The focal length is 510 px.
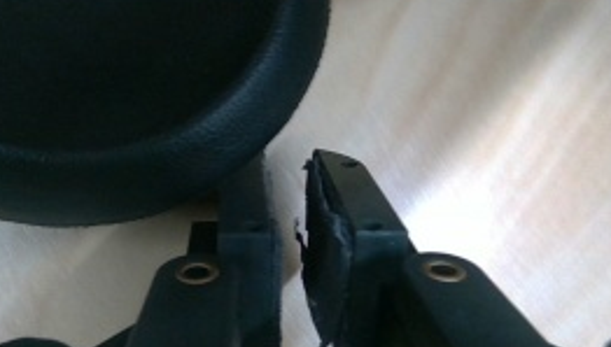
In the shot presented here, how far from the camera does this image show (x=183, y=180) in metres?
0.071

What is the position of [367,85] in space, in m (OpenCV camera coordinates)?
(0.015, -0.021, 0.127)

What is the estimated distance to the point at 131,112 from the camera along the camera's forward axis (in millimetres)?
68

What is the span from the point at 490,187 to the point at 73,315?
10.3 centimetres

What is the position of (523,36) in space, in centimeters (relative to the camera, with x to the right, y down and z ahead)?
(5.6, -3.5, 13.9)

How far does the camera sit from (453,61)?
0.133 meters

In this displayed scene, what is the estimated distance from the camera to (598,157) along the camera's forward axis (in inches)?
5.47

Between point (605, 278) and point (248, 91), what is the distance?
0.363ft

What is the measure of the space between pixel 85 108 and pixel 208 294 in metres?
0.031

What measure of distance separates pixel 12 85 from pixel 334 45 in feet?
0.258

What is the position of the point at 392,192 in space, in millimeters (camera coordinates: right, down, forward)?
(20, 5, 124)

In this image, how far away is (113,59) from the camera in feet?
0.230

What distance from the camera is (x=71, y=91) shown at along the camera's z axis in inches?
2.67

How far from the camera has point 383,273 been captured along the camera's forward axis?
7.9 cm

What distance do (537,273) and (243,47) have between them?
0.318ft

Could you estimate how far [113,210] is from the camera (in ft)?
0.228

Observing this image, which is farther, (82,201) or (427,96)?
(427,96)

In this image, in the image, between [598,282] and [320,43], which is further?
[598,282]

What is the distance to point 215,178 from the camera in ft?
0.242

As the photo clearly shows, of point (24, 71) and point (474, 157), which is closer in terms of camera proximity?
point (24, 71)

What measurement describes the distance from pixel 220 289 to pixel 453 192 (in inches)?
2.99
